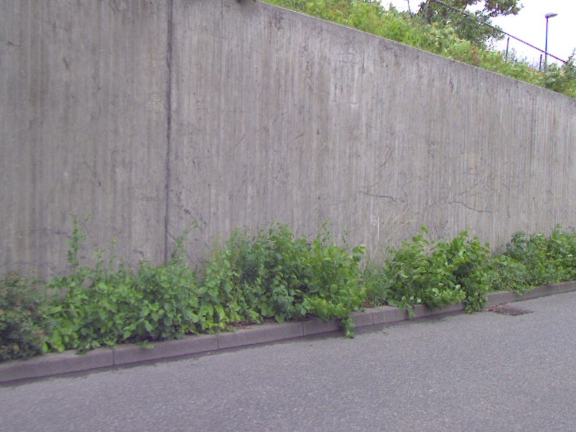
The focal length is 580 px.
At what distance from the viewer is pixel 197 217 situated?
6.81 meters

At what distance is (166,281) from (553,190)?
9657 millimetres

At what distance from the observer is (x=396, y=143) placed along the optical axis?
8.92 metres

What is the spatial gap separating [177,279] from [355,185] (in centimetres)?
399

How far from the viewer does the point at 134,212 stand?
20.7 ft

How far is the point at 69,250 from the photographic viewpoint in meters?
5.33

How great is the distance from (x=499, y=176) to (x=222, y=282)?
22.7 feet

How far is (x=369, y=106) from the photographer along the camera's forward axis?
27.8ft

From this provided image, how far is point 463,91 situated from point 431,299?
169 inches

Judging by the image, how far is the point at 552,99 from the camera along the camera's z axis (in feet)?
39.2

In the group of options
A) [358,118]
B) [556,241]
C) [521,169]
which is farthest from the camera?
[521,169]

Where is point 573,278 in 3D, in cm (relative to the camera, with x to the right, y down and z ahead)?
(452, 94, 962)

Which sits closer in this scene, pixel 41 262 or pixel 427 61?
pixel 41 262

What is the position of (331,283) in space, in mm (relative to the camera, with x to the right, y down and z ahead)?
(464, 700, 6434)

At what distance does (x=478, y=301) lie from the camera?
7767 millimetres

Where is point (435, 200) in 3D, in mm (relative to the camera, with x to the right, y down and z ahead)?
(2387, -247, 9650)

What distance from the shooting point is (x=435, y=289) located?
24.7ft

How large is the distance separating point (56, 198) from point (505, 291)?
6.05 meters

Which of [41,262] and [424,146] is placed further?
[424,146]

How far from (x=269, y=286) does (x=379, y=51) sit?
424 cm

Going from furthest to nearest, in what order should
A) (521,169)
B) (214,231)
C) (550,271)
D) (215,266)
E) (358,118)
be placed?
(521,169) > (550,271) > (358,118) > (214,231) > (215,266)

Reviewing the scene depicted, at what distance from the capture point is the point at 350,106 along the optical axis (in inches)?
324

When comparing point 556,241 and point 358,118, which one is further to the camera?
point 556,241
